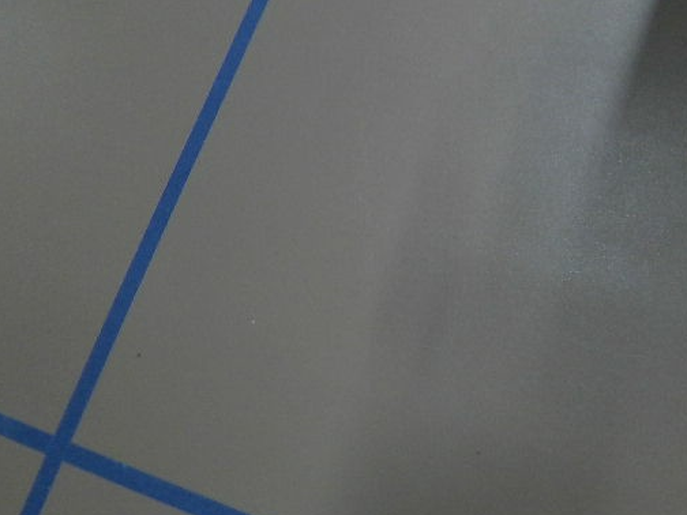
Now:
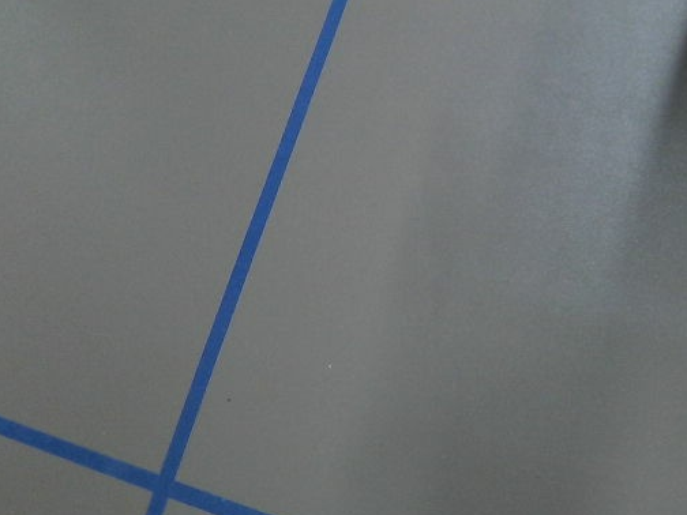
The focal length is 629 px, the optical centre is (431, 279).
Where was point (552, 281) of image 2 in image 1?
[504, 237]
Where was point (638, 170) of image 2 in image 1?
[603, 121]
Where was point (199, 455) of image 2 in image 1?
[101, 415]
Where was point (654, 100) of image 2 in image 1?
[625, 47]
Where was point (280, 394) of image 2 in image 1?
[195, 350]
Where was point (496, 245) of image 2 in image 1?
[445, 196]
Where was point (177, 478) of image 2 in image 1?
[74, 440]
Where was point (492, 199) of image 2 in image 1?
[443, 147]
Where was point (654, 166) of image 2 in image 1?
[621, 118]
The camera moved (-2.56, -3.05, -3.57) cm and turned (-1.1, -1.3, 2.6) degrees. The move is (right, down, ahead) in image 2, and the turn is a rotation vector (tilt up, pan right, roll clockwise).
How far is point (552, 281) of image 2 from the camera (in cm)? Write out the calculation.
Match in image 1: (504, 237)
Lens distortion: small
With the camera's turn undone = (504, 237) rotated by (1.1, 1.3, -2.6) degrees = (516, 221)
Parallax in y = 221 - 281 = -60 px
Pixels from centre = 221 - 279 = -58 px
Depth = (focal length * move down - pixels from centre * move ahead) / parallax = (629 * (-3.05) - (-58) * (-3.57)) / (-60) = (-1918.45 - 207.06) / (-60) = -2125.51 / (-60) = 35.4 cm
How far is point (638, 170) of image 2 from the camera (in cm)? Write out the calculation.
Match in image 1: (603, 121)
Lens distortion: small
With the camera's turn undone = (603, 121) rotated by (1.1, 1.3, -2.6) degrees = (612, 99)
Parallax in y = 99 - 170 = -71 px
Pixels from centre = 99 - 279 = -180 px
Depth = (focal length * move down - pixels from centre * move ahead) / parallax = (629 * (-3.05) - (-180) * (-3.57)) / (-71) = (-1918.45 - 642.6) / (-71) = -2561.05 / (-71) = 36.1 cm
